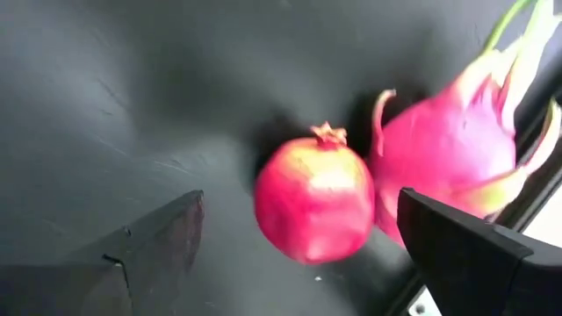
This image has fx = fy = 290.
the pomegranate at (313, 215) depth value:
16.9 cm
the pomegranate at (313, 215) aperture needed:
8.3 cm
